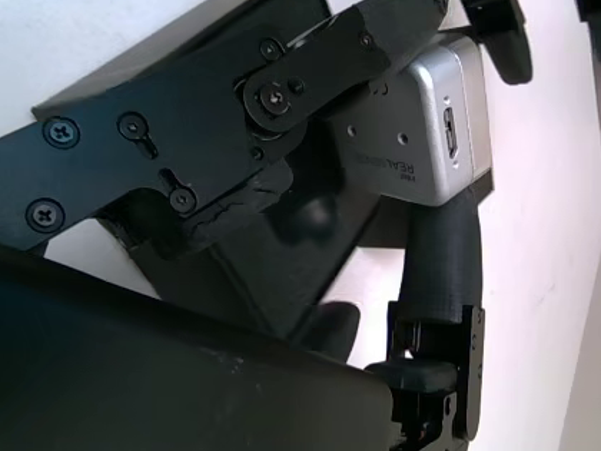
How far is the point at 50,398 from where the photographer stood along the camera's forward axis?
5.4 centimetres

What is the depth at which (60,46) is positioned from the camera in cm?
16.1

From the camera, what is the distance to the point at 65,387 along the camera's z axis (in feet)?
0.182

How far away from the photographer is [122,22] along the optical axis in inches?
6.97

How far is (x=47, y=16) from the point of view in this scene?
0.158m

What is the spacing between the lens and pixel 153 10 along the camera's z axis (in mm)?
186

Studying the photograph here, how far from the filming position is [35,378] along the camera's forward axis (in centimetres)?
5.4
